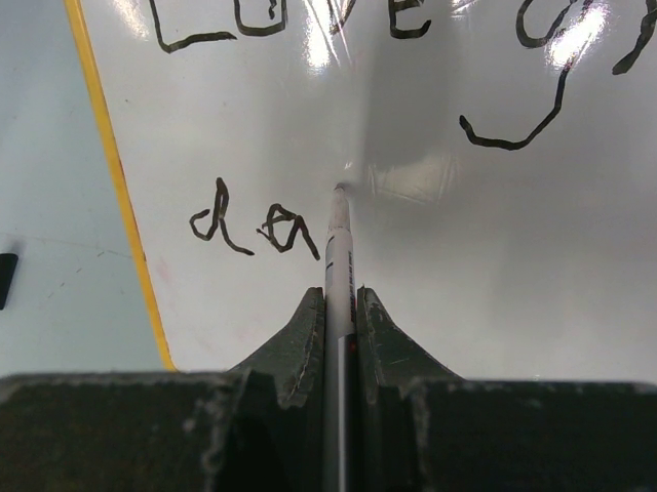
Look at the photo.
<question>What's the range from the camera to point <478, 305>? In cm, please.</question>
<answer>21.6 centimetres</answer>
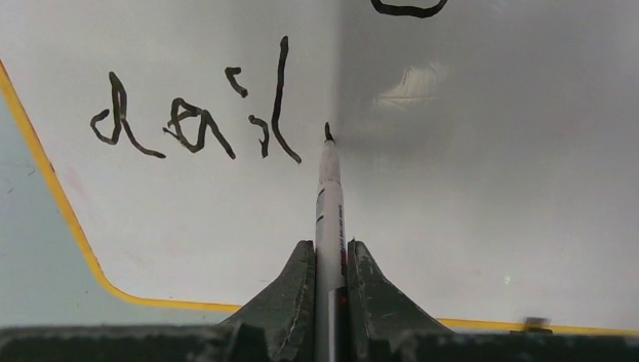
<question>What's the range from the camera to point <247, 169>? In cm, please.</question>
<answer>20.4 centimetres</answer>
